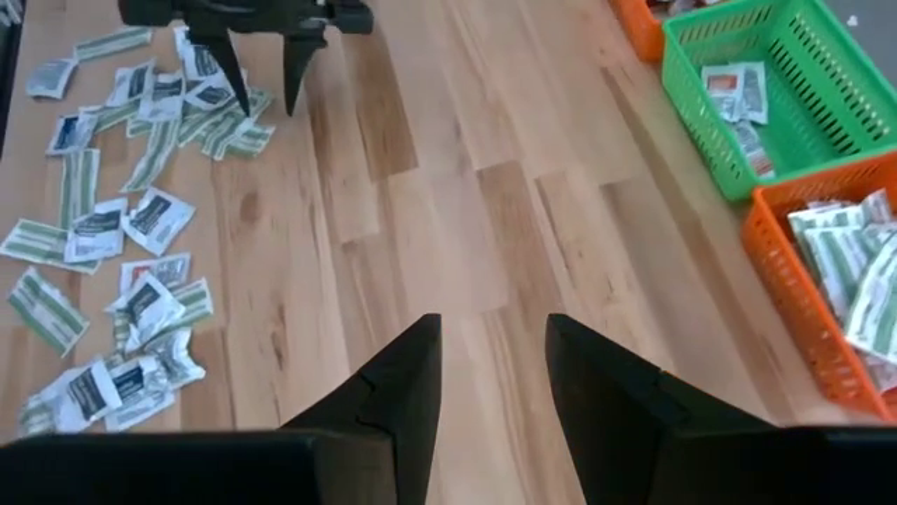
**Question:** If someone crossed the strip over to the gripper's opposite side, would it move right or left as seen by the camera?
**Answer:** Right.

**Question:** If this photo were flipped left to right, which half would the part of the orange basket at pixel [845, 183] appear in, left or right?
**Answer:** Left.

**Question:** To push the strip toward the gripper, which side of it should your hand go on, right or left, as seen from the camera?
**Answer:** Left.

